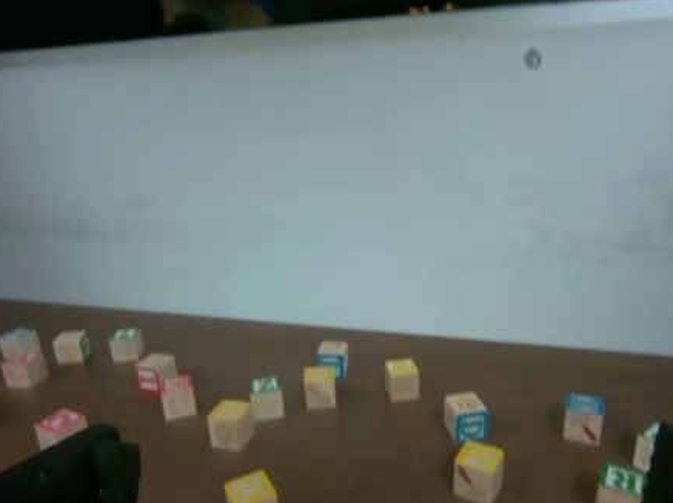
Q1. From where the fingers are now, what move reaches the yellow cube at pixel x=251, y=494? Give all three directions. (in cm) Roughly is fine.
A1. left 9, down 23, forward 19

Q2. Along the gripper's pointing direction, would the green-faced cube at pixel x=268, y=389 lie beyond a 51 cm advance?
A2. No.

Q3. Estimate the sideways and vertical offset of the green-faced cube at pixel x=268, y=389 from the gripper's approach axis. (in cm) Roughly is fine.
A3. left 10, down 24

